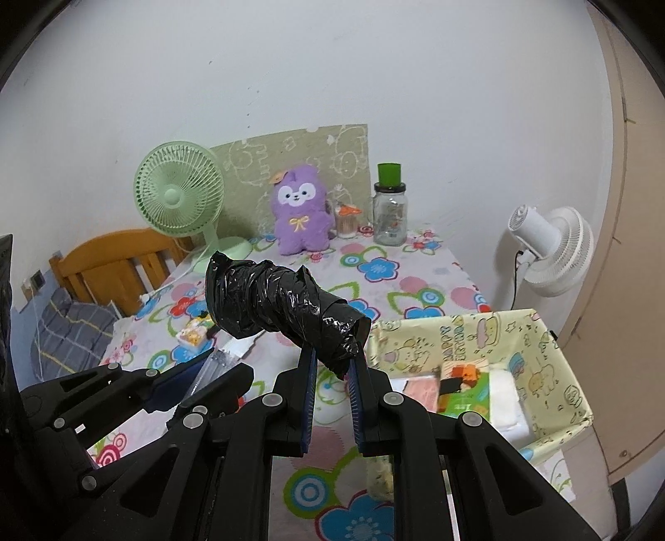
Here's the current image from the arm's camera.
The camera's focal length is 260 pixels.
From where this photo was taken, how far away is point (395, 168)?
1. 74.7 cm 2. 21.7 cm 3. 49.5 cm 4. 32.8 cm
3

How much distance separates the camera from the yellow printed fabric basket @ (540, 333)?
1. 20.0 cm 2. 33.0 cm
1

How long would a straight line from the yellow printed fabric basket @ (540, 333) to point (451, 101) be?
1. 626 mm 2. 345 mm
1

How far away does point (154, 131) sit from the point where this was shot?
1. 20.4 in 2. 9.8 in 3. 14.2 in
1

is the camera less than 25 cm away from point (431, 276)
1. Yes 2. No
2

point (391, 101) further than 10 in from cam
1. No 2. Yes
2

